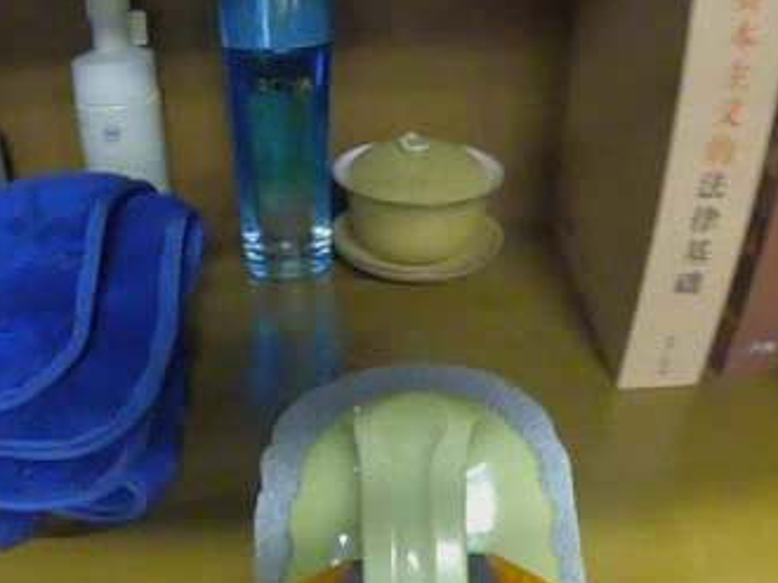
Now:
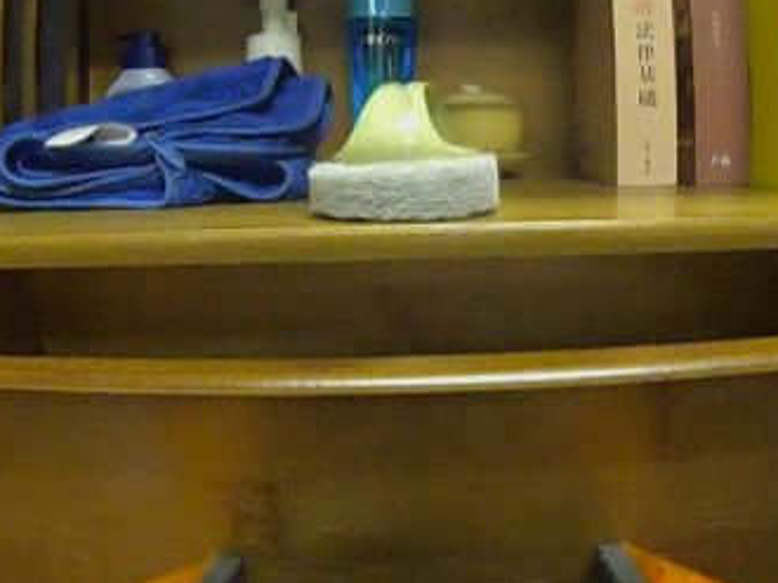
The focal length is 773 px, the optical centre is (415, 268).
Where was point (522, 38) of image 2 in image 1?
[494, 38]
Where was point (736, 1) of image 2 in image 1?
out of view
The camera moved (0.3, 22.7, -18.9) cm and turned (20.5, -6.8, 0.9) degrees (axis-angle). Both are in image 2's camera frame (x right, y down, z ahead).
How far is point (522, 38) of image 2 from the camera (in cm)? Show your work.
Match in image 1: (494, 38)
Lens distortion: too large to triangulate
Estimated depth ≈ 61.8 cm
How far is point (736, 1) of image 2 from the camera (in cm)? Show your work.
Match in image 1: out of view, so can't triangulate
Estimated depth ≈ 44.0 cm
